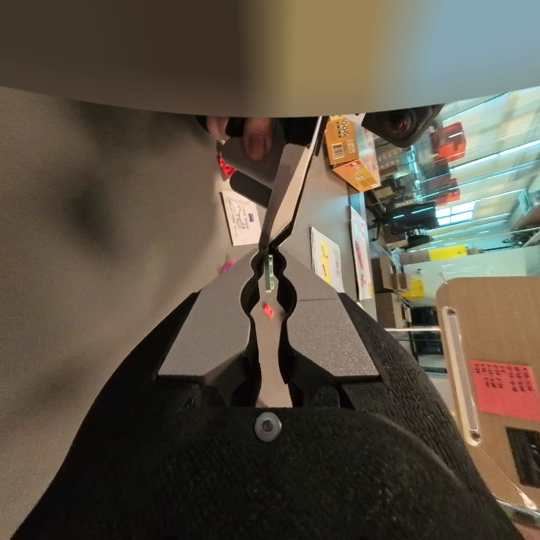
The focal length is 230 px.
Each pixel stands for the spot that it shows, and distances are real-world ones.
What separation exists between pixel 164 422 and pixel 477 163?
6.389 metres

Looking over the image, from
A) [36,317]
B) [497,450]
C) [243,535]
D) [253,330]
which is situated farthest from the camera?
[497,450]

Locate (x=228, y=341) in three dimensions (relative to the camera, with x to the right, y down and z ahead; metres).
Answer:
(-0.014, 0.024, 0.075)

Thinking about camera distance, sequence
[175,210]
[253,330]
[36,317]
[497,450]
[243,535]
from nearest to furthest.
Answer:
1. [243,535]
2. [253,330]
3. [36,317]
4. [175,210]
5. [497,450]

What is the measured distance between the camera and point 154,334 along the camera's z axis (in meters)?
0.078

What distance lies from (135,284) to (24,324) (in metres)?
0.052

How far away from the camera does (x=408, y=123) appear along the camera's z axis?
0.180m

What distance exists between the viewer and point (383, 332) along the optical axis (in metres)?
0.078

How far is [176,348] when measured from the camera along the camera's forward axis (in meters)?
0.072

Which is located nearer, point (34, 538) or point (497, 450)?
point (34, 538)

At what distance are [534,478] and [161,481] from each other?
548mm

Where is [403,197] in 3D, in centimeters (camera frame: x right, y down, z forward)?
(251.4, -137.0, 426.8)

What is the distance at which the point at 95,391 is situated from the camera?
12.3 centimetres

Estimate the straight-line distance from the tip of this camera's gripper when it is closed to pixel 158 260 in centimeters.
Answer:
8.0

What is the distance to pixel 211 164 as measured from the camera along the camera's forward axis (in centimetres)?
21.6

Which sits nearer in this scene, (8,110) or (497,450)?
(8,110)

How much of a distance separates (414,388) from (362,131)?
616mm

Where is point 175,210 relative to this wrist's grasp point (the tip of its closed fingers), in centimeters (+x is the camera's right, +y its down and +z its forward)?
(-7.4, -3.3, 2.6)

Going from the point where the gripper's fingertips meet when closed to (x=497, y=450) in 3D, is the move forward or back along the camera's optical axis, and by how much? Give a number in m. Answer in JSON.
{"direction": "forward", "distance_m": 0.191}

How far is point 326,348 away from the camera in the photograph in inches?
2.84

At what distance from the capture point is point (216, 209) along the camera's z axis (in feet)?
0.702

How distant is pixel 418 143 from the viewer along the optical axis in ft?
10.683

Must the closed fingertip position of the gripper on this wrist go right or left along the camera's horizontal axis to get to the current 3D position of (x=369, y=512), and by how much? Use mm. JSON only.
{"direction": "right", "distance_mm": 18}

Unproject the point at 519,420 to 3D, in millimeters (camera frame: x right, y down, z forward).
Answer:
(383, 231, 349)

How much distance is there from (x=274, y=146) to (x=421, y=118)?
12.0 centimetres

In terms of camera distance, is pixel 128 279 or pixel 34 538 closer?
pixel 34 538
